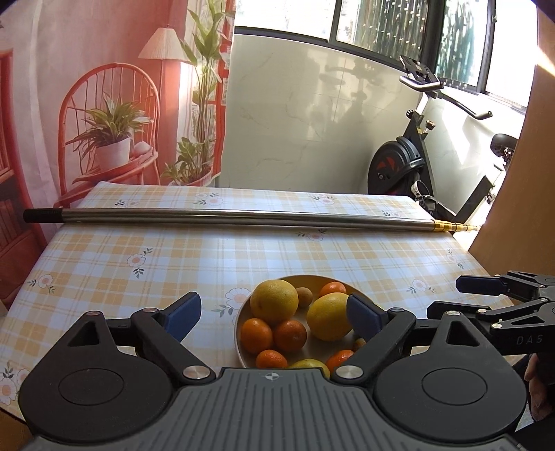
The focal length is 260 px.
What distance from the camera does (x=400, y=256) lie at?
45.9 centimetres

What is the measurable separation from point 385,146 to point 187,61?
1155mm

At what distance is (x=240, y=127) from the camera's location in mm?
1377

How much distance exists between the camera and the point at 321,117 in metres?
1.425

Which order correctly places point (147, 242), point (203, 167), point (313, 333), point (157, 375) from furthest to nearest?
1. point (203, 167)
2. point (147, 242)
3. point (313, 333)
4. point (157, 375)

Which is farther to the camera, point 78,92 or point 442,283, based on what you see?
point 78,92

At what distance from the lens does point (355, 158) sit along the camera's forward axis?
5.297 feet

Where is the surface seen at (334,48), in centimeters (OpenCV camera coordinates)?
(36.7, -110.3, 120.9)

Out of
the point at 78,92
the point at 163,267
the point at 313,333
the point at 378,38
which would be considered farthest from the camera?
the point at 378,38

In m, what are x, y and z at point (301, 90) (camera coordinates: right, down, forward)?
(0.165, -0.824, 1.312)

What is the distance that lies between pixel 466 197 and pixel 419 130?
1.395 ft

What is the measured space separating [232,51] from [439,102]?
48.46 inches

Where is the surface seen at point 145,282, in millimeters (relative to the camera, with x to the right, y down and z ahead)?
(-177, 66, 328)

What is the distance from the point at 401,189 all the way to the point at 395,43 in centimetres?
110.3

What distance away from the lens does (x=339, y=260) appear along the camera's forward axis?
0.432m

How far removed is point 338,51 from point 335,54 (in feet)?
0.094

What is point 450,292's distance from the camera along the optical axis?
0.386 meters

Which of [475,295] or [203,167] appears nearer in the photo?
[475,295]

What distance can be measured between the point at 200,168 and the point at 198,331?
1000 millimetres

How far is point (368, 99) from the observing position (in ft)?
4.563

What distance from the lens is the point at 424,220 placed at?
544 millimetres

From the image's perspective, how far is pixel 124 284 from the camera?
31.6 centimetres

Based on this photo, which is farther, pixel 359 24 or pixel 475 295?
pixel 359 24
